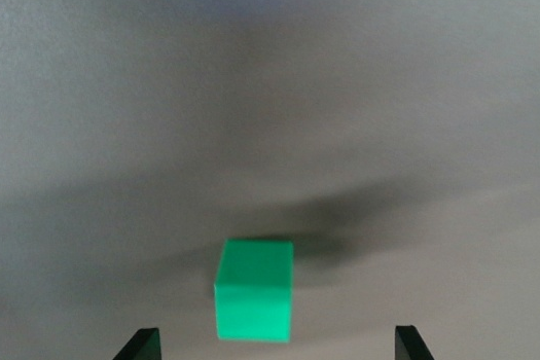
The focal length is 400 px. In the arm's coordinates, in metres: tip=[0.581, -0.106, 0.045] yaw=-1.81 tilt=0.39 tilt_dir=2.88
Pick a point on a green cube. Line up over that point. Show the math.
Green cube: at (255, 273)
Where the gripper would land: (282, 273)
Gap right in the picture ≈ -0.013 m
Gap up in the picture ≈ 0.000 m
Picture right, in the arm's axes = (cos(yaw), sin(yaw)) = (cos(-1.81), sin(-1.81)) = (-0.237, -0.972)
Picture up, in the arm's axes = (-sin(yaw), cos(yaw)) = (0.972, -0.237)
Move = gap right × picture right + gap up × picture up = -0.013 × (-0.237, -0.972) + 0.000 × (0.972, -0.237) = (0.003, 0.013) m
Goal = tip + move = (0.581, -0.106) + (0.003, 0.013) = (0.584, -0.093) m
Distance to move = √(0.003² + 0.013²) = 0.013 m
Lined up before the move (within 0.02 m)? 0.013 < 0.02, so yes
